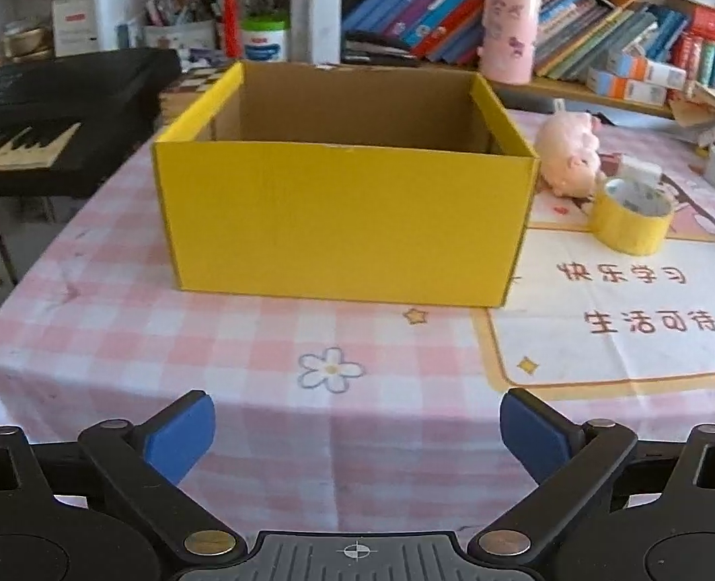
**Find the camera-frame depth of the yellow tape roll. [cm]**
39.5 cm

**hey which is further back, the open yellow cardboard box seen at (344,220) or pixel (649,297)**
Pixel (649,297)

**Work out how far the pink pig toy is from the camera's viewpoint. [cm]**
47.0 cm

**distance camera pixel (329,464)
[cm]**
30.1 cm

